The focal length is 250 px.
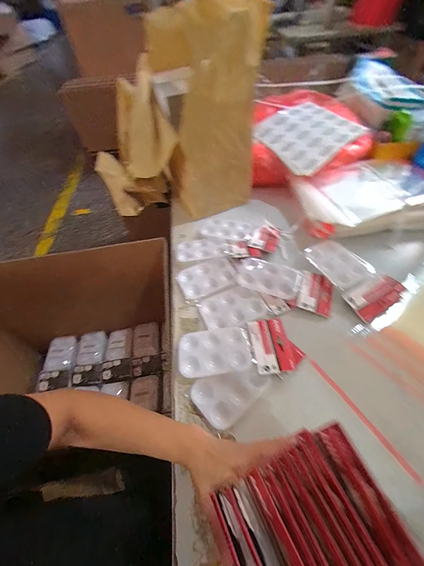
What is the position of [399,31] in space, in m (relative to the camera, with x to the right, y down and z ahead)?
(1.314, -1.764, 1.773)

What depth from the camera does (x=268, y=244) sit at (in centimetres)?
60.5

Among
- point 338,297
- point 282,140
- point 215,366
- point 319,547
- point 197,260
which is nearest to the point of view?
point 319,547

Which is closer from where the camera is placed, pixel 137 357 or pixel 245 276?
pixel 245 276

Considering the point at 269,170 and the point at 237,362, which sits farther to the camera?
the point at 269,170

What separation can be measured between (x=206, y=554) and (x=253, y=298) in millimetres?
377

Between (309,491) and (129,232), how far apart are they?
86.9 centimetres

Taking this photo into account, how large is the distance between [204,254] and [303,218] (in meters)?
0.26

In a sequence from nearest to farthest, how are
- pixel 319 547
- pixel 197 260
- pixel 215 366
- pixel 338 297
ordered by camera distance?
pixel 319 547 < pixel 215 366 < pixel 338 297 < pixel 197 260

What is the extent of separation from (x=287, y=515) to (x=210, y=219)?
0.60 metres

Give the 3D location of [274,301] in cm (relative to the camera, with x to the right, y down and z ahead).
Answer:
(12.6, 3.8, 51.0)

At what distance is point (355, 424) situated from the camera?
381 millimetres

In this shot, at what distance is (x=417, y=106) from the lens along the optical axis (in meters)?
0.68

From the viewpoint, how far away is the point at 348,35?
180.7cm

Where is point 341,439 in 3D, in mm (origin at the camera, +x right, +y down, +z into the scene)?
(111, 134, 217)

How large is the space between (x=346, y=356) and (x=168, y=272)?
403mm

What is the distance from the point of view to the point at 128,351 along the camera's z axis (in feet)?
2.93

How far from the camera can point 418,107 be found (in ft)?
2.21

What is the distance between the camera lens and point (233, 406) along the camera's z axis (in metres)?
0.40

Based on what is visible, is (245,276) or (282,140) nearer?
(245,276)

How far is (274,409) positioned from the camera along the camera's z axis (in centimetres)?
39.6

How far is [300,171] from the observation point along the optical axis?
2.078 feet

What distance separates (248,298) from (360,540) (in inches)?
14.55
